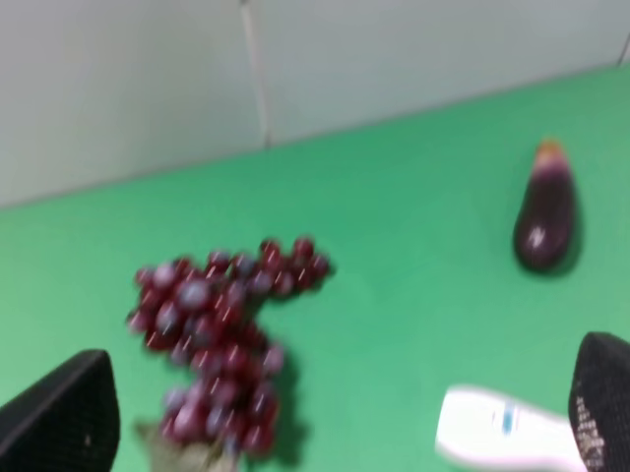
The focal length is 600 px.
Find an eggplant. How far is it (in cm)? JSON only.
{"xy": [543, 210], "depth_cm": 38.3}
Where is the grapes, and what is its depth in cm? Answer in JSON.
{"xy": [212, 335], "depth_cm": 32.5}
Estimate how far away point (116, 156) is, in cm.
49.4
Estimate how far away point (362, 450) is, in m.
0.325
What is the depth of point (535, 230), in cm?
37.6
